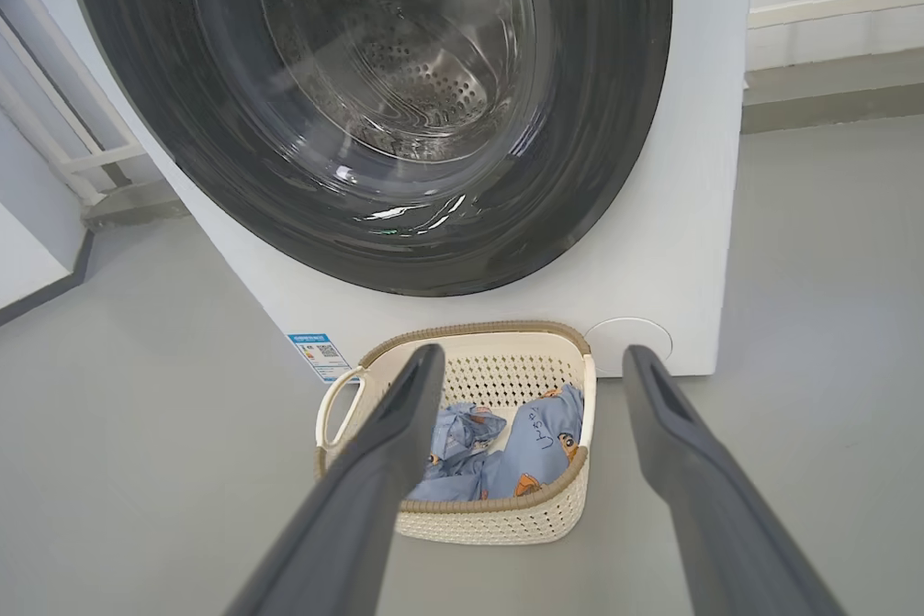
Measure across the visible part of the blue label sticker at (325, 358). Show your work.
Actual size ≈ 7.9 cm
Opposite edges: (305, 334), (339, 375)
Size in the image = √((339 - 305)² + (375 - 334)²) = 53 px
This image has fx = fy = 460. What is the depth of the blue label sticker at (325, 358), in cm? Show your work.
Distance = focal length × actual size / size in the image = 460 × 7.9 / 53 = 68.6 cm
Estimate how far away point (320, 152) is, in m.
0.458
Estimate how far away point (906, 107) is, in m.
0.958
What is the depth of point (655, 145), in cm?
37.7
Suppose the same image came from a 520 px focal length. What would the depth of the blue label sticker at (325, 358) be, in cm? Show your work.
Distance = focal length × actual size / size in the image = 520 × 7.9 / 53 = 77.5 cm
